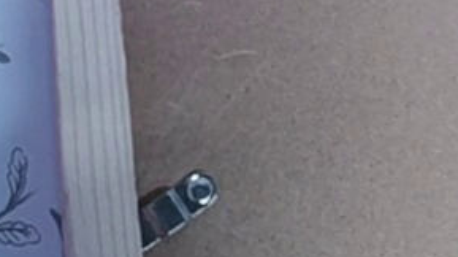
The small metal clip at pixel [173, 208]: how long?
Approximately 20mm
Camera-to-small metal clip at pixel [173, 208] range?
Approximately 123mm
